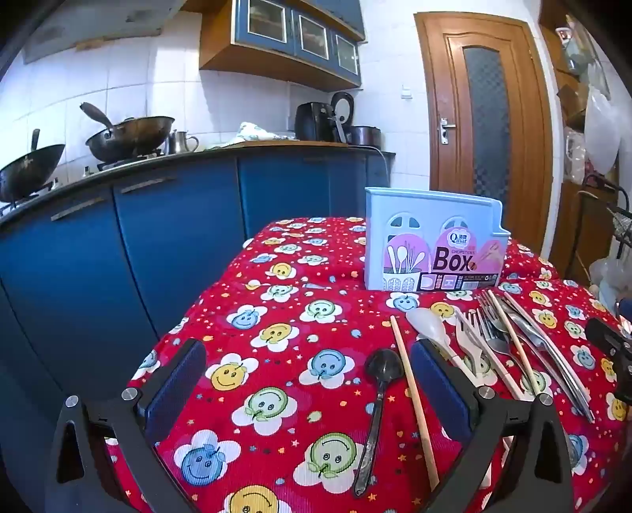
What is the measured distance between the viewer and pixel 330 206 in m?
1.086

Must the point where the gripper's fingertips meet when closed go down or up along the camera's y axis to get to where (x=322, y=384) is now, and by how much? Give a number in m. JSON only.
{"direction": "down", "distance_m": 0.044}

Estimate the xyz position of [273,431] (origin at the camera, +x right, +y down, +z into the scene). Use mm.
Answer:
(-22, 97, 122)

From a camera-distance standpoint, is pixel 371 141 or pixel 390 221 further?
pixel 371 141

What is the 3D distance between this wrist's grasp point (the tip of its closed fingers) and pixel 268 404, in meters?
0.060

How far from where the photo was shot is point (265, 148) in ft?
2.362

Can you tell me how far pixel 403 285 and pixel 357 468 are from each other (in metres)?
0.199

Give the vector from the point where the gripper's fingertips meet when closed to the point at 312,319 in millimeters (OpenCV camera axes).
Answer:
(2, 11, 93)

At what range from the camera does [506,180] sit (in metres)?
1.064

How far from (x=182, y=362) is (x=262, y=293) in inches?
7.37

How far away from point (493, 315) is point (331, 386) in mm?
166

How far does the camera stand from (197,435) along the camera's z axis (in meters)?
0.114

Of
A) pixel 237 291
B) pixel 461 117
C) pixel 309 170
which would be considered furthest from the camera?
pixel 461 117

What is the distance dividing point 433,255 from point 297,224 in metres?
0.335

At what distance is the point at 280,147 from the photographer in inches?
30.15

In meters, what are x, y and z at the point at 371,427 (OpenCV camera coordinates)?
(0.036, 0.093, 0.119)

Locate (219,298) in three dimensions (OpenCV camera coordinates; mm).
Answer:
(-103, 32, 261)

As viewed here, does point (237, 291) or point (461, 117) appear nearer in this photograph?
point (237, 291)

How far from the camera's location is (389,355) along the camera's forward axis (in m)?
0.168

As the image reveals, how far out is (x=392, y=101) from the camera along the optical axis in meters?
1.320

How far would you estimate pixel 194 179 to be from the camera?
1.869 feet

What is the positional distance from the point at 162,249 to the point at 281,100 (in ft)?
4.119

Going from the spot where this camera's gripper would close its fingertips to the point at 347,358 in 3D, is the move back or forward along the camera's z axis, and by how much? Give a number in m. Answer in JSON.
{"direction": "forward", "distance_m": 0.045}

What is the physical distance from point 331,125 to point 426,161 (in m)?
0.681

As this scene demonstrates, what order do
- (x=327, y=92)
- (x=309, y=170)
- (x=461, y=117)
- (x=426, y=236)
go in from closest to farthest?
(x=426, y=236) → (x=309, y=170) → (x=461, y=117) → (x=327, y=92)

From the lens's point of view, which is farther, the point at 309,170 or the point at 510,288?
the point at 309,170

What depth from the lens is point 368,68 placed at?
128.4cm
